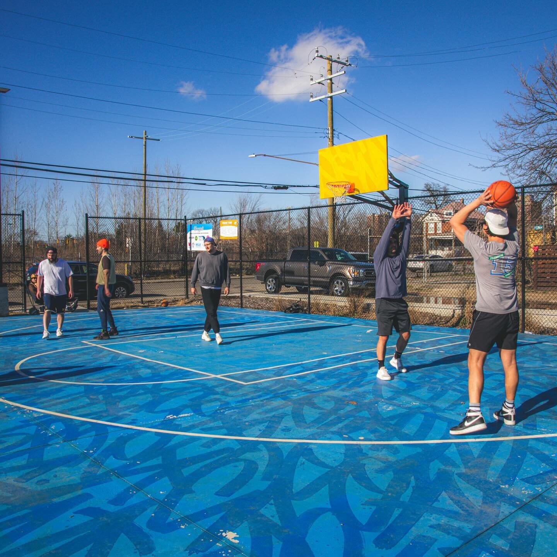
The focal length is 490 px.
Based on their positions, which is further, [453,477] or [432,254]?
[432,254]

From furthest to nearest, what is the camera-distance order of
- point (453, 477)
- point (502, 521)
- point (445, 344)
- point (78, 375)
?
point (445, 344) > point (78, 375) > point (453, 477) > point (502, 521)

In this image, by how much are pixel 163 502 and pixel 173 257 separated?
20.7 m

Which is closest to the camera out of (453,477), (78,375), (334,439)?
(453,477)

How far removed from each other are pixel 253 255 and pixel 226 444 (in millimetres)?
19330

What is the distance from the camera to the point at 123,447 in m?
4.33

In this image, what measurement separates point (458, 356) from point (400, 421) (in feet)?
11.1

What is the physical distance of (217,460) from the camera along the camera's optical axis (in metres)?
4.03

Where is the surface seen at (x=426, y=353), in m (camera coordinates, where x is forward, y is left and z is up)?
(8.16, -2.48, -1.25)

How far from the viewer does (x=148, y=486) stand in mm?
3576

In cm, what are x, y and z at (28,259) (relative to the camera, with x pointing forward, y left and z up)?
(3062, 1569, 120)

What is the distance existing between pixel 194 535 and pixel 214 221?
20.8 meters

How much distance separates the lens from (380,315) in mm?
6551

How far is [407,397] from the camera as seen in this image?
5699mm

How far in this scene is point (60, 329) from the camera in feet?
34.0

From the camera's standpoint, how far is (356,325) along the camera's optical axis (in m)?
11.8

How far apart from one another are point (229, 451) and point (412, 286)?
1445cm

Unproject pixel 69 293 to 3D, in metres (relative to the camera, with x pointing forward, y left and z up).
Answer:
(10.33, 4.41, -0.31)

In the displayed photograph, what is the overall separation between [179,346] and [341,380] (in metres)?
3.80

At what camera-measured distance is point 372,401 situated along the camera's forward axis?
556 centimetres

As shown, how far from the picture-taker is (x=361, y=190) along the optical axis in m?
20.0

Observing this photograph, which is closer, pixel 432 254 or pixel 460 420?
pixel 460 420

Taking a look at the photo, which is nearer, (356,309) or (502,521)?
(502,521)
